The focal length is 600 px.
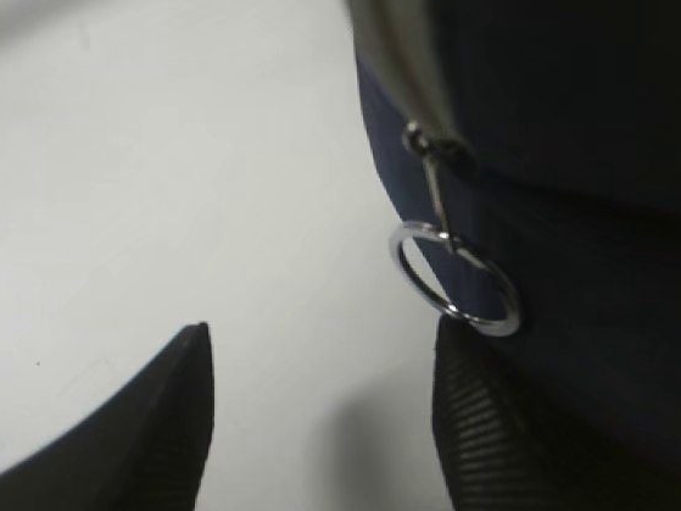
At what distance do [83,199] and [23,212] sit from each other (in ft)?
0.09

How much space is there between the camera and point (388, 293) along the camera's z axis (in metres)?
0.19

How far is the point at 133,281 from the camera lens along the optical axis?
220mm

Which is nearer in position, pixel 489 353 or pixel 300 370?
pixel 489 353

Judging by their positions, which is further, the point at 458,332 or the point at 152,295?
the point at 152,295

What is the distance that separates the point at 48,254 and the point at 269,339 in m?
0.11

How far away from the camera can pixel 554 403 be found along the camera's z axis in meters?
0.09

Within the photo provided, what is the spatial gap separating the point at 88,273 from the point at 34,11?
22.5 cm

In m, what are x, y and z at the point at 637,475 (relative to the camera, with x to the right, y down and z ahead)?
(0.034, 0.025, 0.071)

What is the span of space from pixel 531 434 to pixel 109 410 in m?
0.06

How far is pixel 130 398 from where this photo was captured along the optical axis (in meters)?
0.09

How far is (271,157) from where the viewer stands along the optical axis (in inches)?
9.45

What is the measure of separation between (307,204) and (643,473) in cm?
16.4

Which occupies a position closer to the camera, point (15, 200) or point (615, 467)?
point (615, 467)

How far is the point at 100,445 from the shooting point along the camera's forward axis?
0.08 metres

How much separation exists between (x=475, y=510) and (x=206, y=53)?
257 millimetres

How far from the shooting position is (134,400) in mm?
88

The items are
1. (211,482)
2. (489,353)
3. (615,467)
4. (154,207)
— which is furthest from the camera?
(154,207)

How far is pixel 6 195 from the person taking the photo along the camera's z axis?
26.5 cm

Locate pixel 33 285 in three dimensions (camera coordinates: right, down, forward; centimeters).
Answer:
(-11.9, 1.2, 23.0)

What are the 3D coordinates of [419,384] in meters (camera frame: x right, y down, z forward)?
(0.023, 0.037, 0.173)

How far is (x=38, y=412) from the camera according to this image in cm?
19.7

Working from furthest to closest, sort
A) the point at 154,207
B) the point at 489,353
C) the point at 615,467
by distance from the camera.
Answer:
1. the point at 154,207
2. the point at 489,353
3. the point at 615,467
